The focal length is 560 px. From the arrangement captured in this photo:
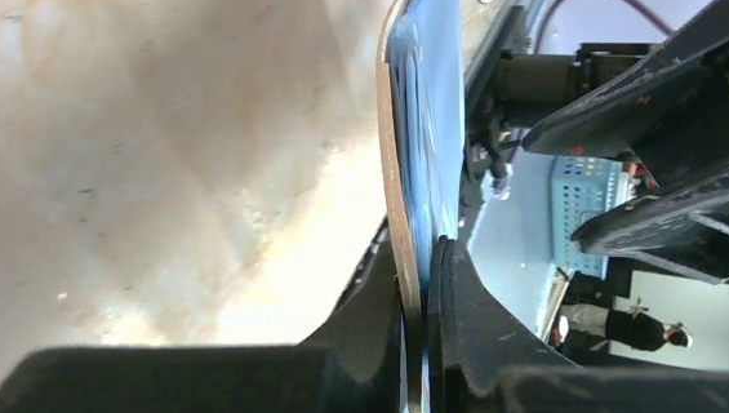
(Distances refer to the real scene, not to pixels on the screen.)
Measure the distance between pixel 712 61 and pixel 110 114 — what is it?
19.2 cm

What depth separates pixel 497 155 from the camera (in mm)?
443

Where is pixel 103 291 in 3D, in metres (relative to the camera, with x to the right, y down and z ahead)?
(-0.068, 0.022, 0.155)

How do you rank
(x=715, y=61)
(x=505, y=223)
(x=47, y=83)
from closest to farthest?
(x=47, y=83)
(x=715, y=61)
(x=505, y=223)

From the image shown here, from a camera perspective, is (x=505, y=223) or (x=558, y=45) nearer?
(x=505, y=223)

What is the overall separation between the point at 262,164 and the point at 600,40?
2.132 ft

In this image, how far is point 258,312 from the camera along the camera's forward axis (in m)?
0.217

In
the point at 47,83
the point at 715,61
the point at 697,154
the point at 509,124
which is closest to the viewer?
the point at 47,83

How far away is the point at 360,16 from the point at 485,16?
0.214 metres

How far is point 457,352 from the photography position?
7.9 centimetres

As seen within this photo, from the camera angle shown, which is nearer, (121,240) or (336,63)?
(121,240)

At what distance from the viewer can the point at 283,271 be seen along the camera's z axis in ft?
0.751

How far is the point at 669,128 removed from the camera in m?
0.210

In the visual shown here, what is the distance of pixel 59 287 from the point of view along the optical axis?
0.473ft

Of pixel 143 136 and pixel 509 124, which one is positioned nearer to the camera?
pixel 143 136

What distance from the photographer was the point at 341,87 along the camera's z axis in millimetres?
250

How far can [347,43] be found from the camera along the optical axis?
24.9 cm

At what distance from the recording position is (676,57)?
0.177 metres

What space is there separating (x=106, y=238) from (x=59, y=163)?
0.024m

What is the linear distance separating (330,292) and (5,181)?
15.7 centimetres

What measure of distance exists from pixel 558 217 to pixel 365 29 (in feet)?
2.121

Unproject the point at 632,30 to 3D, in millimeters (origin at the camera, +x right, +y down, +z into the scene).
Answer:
(350, -230, 681)

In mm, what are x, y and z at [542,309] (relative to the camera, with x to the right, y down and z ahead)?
(286, 164, 875)
